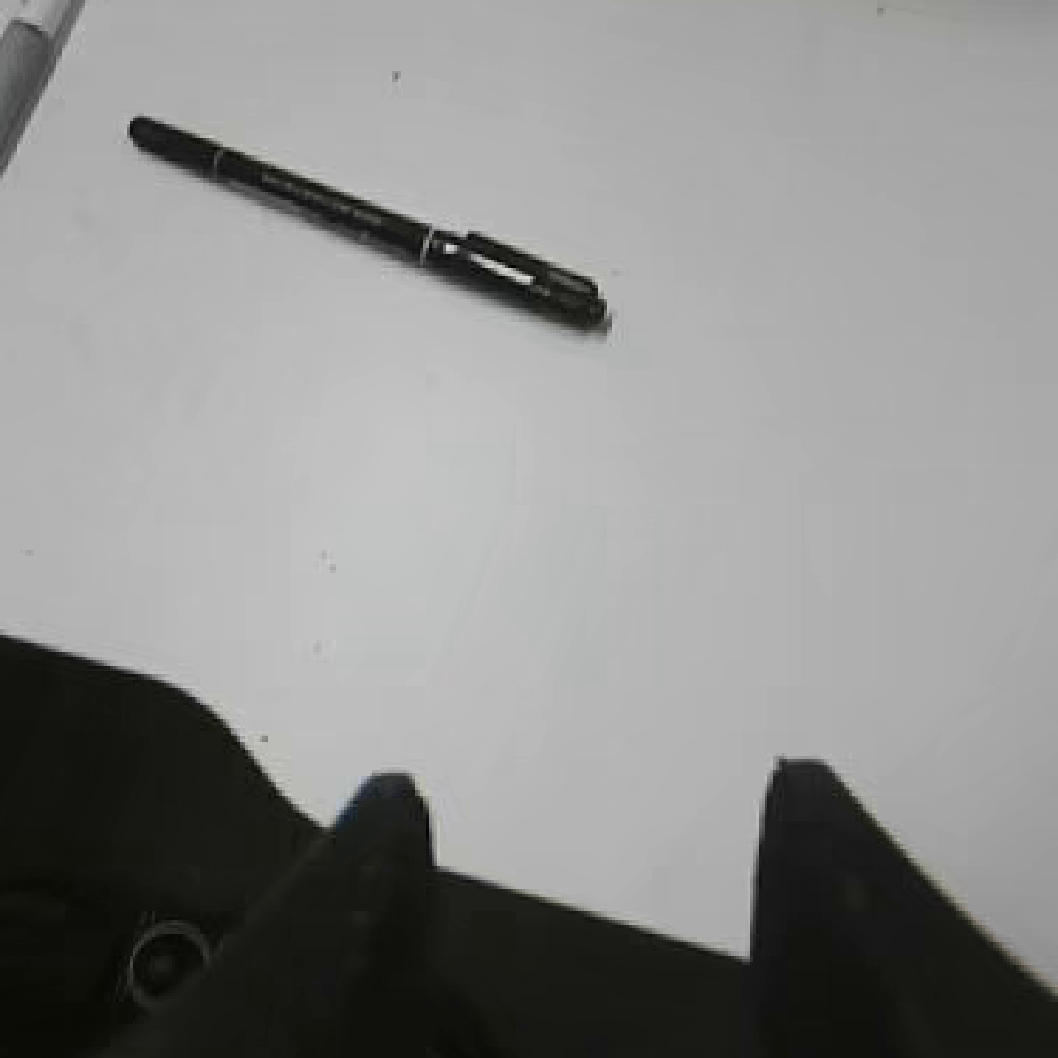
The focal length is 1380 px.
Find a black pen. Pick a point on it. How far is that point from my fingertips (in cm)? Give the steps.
Where the fingertips would meet: at (600, 878), depth ≈ 12.1 cm
Black pen: at (368, 224), depth ≈ 35.9 cm
Ahead = object depth - fingertip depth = 35.9 - 12.1 = 23.8 cm
Right of the fingertips ≈ -6.2 cm
Down from the fingertips ≈ -12.0 cm
Straight-line distance = √(ahead² + right² + down²) = √(23.8² + (-6.2)² + (-12.0)²) = 27.4 cm
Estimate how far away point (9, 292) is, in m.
0.366
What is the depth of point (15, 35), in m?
0.373
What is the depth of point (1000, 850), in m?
0.323
